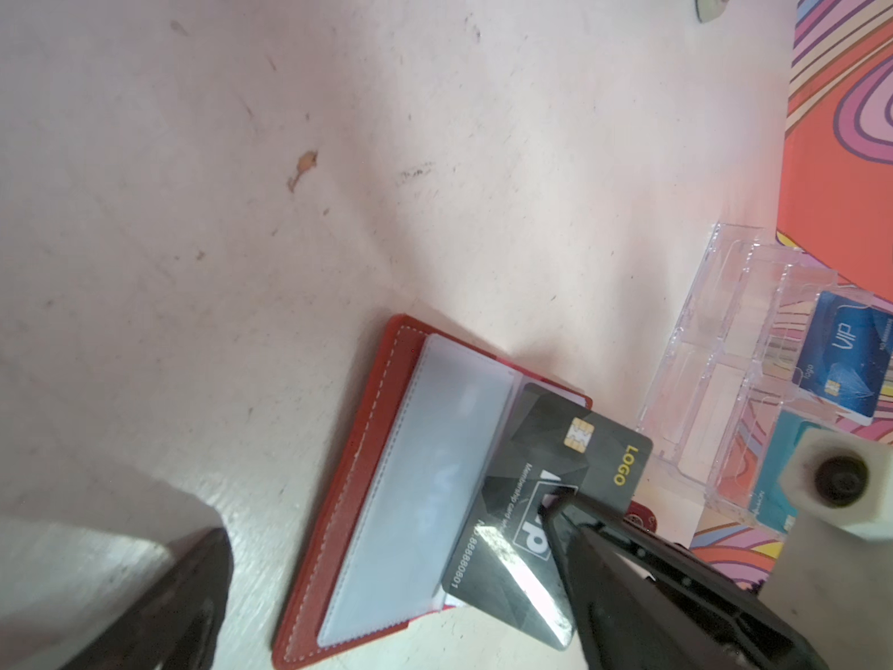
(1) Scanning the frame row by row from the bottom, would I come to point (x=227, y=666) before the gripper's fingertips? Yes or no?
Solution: Yes
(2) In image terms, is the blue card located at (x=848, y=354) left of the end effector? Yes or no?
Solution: No
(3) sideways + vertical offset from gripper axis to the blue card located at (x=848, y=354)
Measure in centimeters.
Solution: 36 cm to the right / 6 cm down
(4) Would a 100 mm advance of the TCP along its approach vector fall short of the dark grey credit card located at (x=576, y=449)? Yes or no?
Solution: No
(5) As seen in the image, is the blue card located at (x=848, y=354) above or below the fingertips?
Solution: Above
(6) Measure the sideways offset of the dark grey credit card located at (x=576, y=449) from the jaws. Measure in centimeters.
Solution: 7 cm to the right
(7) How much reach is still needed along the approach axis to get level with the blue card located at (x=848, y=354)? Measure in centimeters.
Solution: Approximately 20 cm
